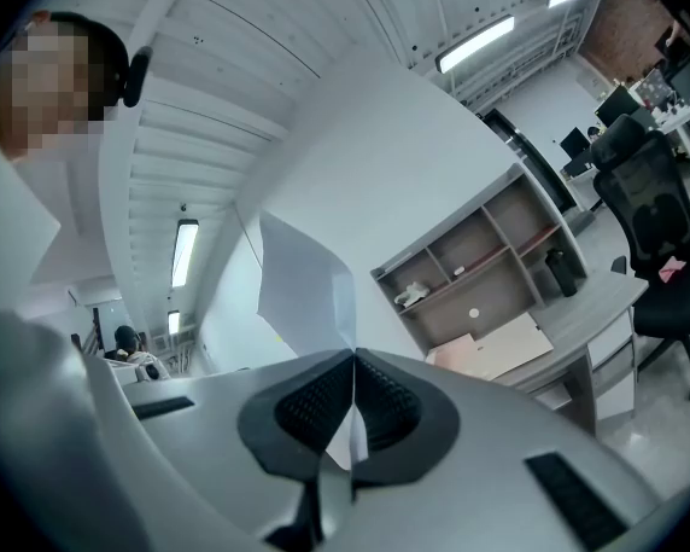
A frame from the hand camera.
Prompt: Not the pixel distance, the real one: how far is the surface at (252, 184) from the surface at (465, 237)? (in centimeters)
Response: 195

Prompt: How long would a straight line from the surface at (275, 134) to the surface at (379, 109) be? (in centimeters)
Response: 90

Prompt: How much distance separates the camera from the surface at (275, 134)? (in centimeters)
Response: 125

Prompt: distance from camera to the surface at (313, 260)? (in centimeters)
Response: 13

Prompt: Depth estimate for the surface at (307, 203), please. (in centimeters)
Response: 130

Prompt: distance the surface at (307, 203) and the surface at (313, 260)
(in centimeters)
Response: 132

